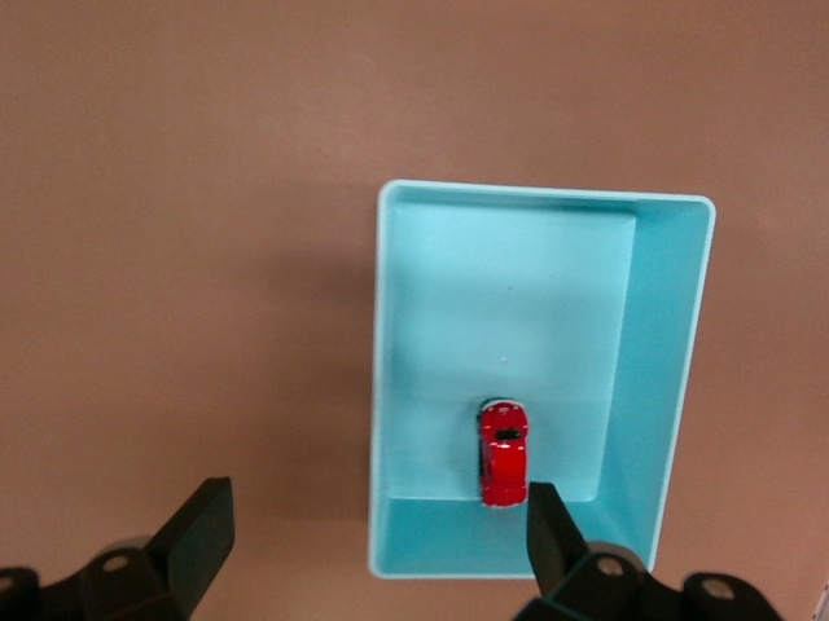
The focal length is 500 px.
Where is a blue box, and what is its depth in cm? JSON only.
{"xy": [551, 300], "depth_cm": 46.6}
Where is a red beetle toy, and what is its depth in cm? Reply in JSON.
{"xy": [501, 419], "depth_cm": 46.0}
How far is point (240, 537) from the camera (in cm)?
50.5
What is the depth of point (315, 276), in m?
0.452
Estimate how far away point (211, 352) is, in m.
0.463
